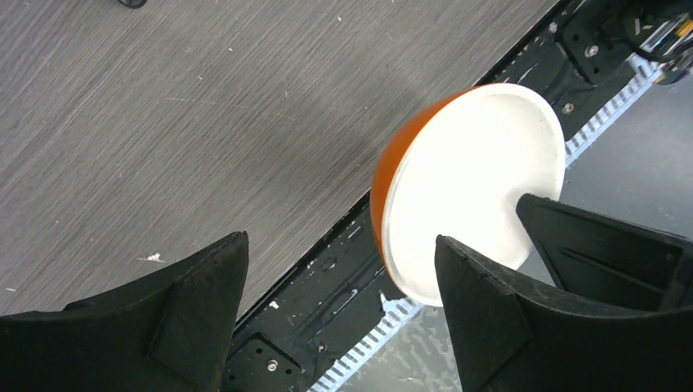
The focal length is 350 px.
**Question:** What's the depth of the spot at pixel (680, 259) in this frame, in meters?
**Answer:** 0.149 m.

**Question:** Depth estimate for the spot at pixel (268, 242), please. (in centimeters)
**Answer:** 33.6 cm.

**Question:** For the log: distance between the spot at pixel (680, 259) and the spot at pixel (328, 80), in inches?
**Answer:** 10.2 in.

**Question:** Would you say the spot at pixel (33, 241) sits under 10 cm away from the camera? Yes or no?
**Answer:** No.

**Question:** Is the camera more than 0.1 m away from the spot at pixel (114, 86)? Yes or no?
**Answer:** Yes.

